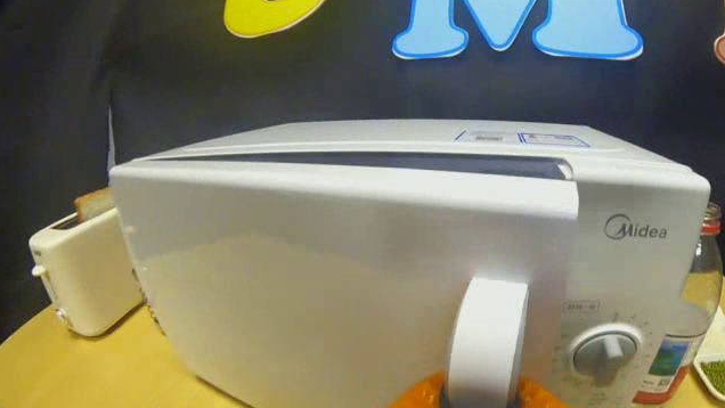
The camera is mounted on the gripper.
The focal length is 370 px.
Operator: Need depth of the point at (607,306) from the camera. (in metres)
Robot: 0.142 metres
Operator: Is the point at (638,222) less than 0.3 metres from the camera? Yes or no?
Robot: Yes
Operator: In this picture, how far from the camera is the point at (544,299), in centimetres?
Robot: 11.0 centimetres
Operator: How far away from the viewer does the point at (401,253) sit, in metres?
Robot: 0.127 metres
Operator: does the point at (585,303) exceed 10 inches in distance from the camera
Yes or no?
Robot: No
